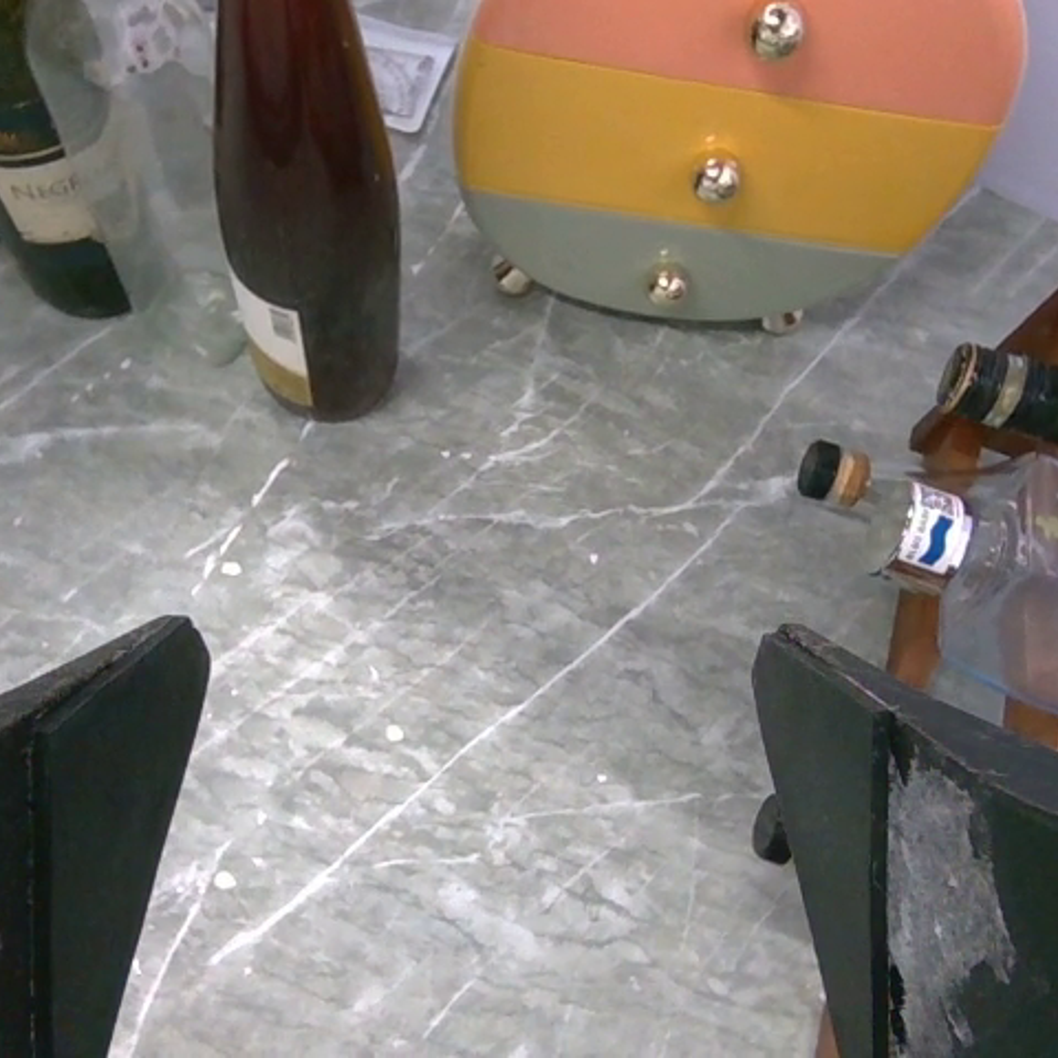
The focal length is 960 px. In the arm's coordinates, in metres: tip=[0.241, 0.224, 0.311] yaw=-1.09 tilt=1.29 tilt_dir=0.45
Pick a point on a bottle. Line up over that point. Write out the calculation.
Bottle: pixel (300, 133)
Where the gripper would land: (431, 839)
Error right in the image ≈ -0.057 m
Error up in the image ≈ 0.213 m
Image right, in the arm's axes = (cos(yaw), sin(yaw)) = (cos(-1.09), sin(-1.09)) = (0.462, -0.887)
Image up, in the arm's axes = (-sin(yaw), cos(yaw)) = (0.887, 0.462)
Move = error right * image right + error up * image up = -0.057 * (0.462, -0.887) + 0.213 * (0.887, 0.462) = (0.163, 0.149) m
New position = tip + move = (0.241, 0.224) + (0.163, 0.149) = (0.404, 0.373) m
Distance to move = sqrt(0.163^2 + 0.149^2) = 0.221 m
Lined up before the move (within 0.02 m)? 0.221 >= 0.02, so no
